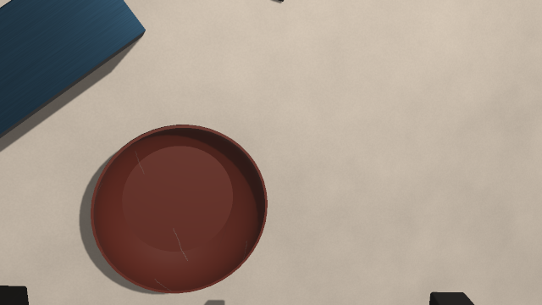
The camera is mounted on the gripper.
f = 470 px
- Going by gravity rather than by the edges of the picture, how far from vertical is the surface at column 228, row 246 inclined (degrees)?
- 39 deg.
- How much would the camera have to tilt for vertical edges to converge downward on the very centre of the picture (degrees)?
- 20 deg.
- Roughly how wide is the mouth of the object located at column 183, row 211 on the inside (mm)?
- 71 mm.
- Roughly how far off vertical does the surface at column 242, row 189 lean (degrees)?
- 45 deg.
